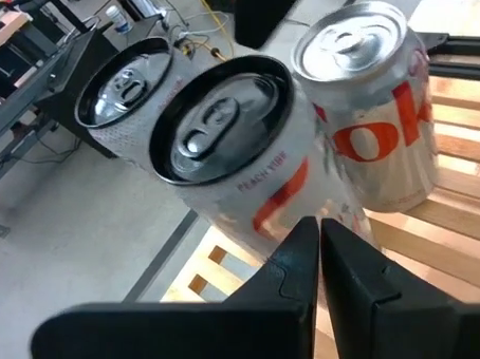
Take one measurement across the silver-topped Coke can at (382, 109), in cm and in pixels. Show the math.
Actual size ≈ 11.9 cm
Endpoints: (337, 11), (424, 200)
Size in pixels = √((424 - 337)² + (200 - 11)²) = 208 px
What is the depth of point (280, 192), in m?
0.108
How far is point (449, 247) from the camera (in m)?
0.208
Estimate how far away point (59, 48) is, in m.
2.224
